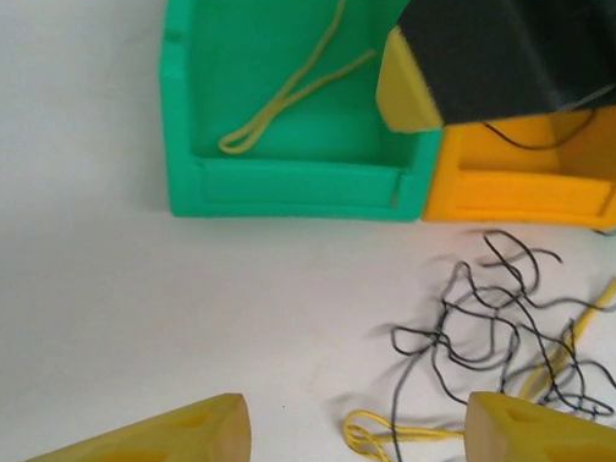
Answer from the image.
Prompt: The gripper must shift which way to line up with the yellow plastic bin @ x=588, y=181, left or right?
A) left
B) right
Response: B) right

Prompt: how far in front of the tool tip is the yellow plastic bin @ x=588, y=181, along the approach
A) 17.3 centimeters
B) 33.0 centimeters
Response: A) 17.3 centimeters

